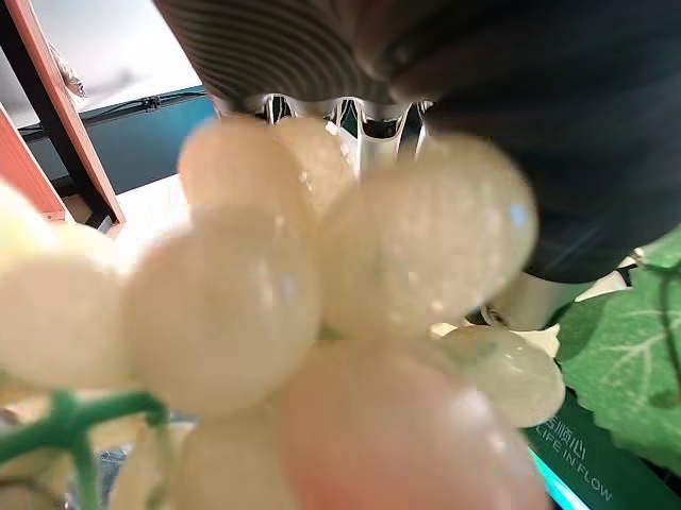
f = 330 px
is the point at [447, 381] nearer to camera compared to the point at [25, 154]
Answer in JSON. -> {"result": true}
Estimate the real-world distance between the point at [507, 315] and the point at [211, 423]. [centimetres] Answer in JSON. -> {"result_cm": 6.9}
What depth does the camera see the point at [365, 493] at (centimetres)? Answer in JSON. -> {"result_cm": 5.2}
